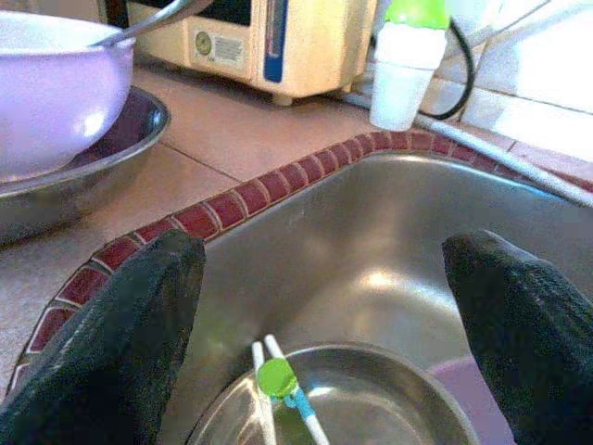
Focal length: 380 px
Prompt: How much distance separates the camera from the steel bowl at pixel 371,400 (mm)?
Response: roughly 249 mm

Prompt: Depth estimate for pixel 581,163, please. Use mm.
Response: roughly 320 mm

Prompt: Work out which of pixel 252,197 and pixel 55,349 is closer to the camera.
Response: pixel 55,349

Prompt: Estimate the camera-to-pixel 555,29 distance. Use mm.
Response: roughly 314 mm

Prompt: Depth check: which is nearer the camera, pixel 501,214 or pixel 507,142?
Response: pixel 501,214

